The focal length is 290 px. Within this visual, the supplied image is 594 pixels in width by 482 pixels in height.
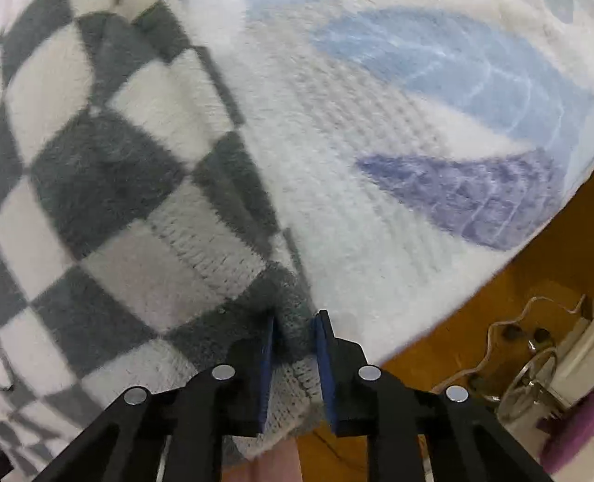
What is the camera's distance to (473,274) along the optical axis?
176 millimetres

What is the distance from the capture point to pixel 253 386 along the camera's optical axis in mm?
79

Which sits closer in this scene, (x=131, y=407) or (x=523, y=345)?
(x=131, y=407)

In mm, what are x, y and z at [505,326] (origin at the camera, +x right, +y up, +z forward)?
(910, -365, 962)

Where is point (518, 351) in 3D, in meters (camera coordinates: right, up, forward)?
(1.037, -0.507, 0.961)

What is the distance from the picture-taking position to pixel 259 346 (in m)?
0.099

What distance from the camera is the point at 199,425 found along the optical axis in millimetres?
59

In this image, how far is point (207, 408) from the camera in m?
0.065

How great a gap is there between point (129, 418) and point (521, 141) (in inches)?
10.61

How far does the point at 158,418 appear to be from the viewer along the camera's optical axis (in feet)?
0.216

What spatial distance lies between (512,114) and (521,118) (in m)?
0.011

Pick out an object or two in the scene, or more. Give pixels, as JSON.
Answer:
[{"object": "purple round stool", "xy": [579, 424]}]

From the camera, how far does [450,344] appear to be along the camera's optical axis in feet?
3.144

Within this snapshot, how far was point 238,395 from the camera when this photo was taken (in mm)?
75

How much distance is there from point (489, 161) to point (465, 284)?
87mm

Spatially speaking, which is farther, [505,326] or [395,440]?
[505,326]

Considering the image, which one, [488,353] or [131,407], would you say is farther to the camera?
[488,353]
